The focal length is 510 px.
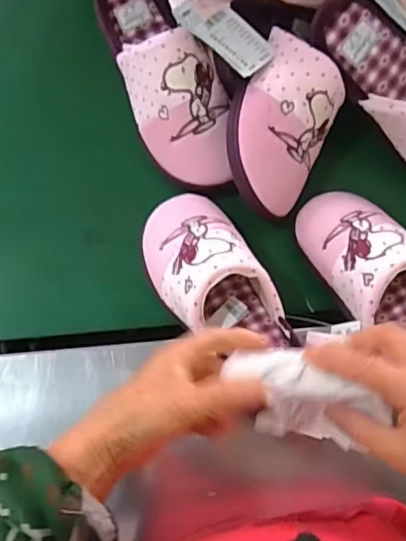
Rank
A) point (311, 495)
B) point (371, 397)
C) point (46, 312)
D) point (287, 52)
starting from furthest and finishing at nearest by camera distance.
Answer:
1. point (46, 312)
2. point (287, 52)
3. point (311, 495)
4. point (371, 397)

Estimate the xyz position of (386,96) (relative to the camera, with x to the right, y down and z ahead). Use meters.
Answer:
(0.179, -0.165, 0.514)

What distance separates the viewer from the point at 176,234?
19.09 inches

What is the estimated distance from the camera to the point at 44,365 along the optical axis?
47.8 centimetres

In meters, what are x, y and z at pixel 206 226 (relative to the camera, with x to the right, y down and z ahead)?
(0.004, -0.037, 0.477)

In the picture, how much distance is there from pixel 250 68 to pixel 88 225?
0.241 meters

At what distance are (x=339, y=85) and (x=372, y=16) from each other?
2.65 inches

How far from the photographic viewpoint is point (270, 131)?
1.594ft

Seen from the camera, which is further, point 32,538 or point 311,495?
point 311,495

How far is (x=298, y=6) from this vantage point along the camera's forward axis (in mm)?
509

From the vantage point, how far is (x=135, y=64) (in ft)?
1.715

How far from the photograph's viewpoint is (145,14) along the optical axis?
567 mm

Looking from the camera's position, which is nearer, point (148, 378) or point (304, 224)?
point (148, 378)

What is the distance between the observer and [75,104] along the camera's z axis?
1.971 feet

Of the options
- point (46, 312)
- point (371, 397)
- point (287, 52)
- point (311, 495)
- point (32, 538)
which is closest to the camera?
point (32, 538)

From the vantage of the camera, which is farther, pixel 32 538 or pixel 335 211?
pixel 335 211

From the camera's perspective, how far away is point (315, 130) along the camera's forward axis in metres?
0.503

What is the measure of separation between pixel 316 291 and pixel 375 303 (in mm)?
105

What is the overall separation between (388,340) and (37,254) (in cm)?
40.7

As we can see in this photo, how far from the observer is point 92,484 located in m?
0.299

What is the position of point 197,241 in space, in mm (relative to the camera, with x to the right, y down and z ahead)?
(-4, -23, 464)

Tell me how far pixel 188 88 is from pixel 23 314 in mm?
291

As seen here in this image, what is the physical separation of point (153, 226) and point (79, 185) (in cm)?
13.9
